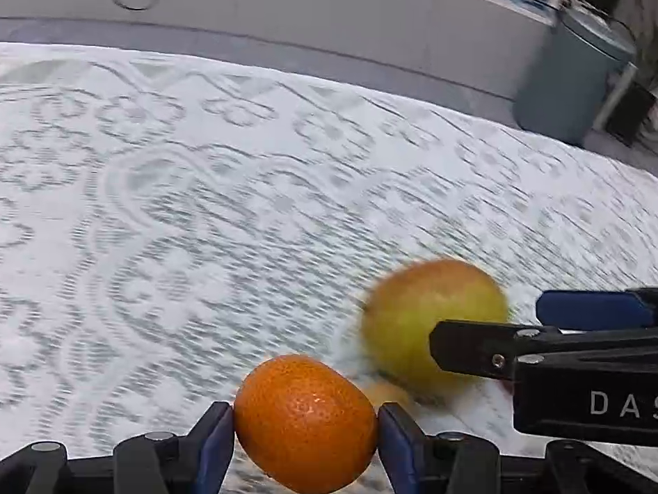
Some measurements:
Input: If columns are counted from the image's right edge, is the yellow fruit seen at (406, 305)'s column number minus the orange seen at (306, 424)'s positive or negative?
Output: negative
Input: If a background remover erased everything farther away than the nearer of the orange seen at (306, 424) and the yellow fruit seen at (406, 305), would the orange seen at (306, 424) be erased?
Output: no
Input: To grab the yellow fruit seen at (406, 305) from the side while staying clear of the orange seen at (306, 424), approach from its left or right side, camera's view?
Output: right
